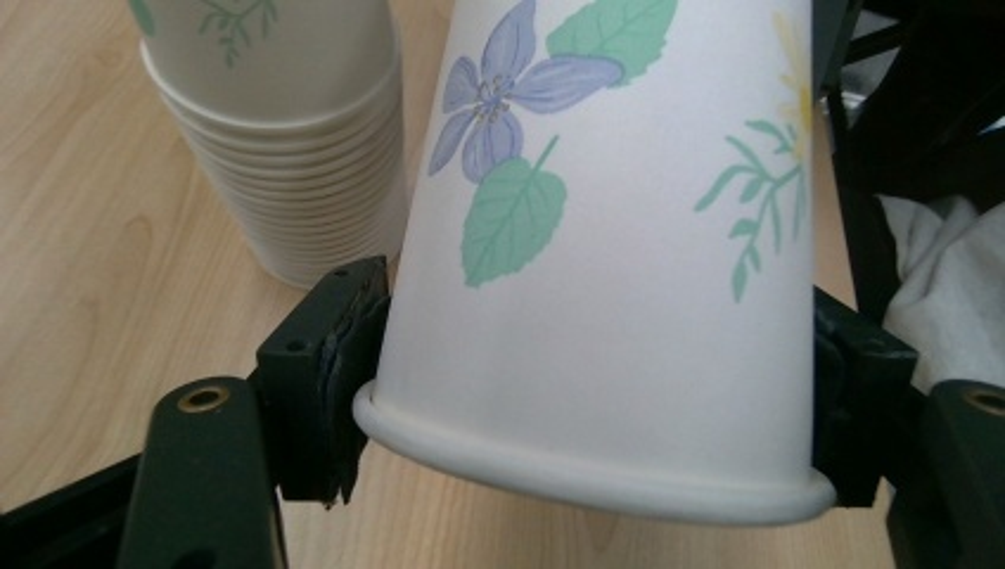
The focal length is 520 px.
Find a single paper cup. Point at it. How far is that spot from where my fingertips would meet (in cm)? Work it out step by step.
Where the fingertips would meet: pixel (546, 319), depth ≈ 11.4 cm
Single paper cup: pixel (615, 259), depth ≈ 6.1 cm
Forward = object depth − fingertip depth = 6.1 − 11.4 = -5.3 cm
Right of the fingertips ≈ 0.4 cm
Down from the fingertips ≈ -1.0 cm
Distance = √(forward² + right² + down²) = √((-5.3)² + 0.4² + (-1.0)²) = 5.4 cm
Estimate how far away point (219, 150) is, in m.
0.15
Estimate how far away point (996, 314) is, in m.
0.24
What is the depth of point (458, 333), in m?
0.07
